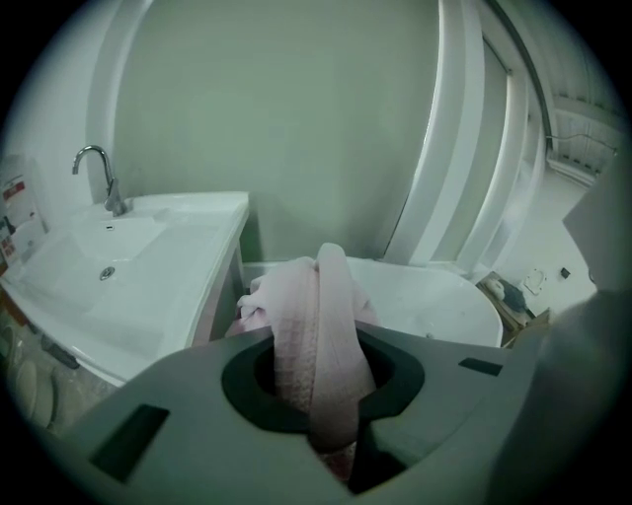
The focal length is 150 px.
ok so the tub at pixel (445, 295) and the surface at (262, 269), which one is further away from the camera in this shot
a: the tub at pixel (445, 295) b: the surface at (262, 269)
a
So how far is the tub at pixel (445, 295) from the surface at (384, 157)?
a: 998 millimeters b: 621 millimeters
a
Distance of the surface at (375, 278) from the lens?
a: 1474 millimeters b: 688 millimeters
b
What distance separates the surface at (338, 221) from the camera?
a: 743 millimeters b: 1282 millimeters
a
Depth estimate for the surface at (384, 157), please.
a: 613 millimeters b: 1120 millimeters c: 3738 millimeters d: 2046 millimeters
a
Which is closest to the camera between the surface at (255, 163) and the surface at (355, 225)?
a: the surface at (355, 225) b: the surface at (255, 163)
b
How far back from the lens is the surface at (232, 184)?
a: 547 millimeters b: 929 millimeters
a
